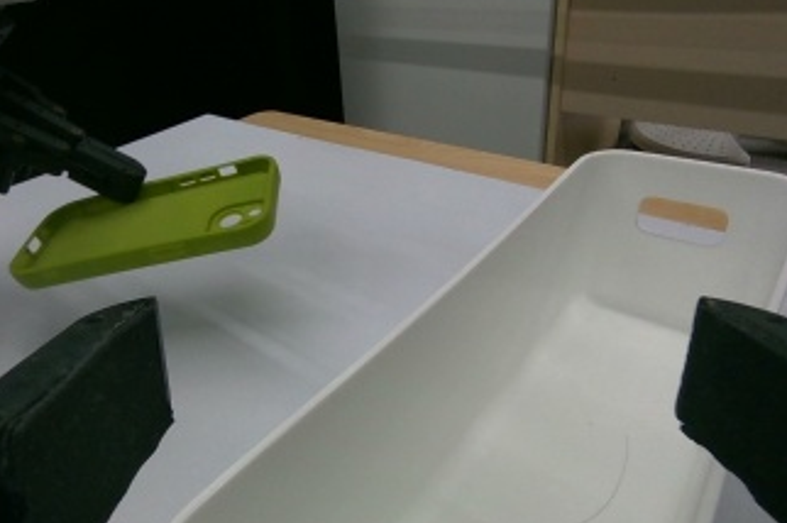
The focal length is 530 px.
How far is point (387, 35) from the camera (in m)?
1.667
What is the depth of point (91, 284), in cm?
39.4
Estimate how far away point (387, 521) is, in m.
0.204
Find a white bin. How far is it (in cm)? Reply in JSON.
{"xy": [487, 458], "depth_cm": 23.6}
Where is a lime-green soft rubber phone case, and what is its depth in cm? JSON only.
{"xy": [204, 213], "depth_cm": 30.3}
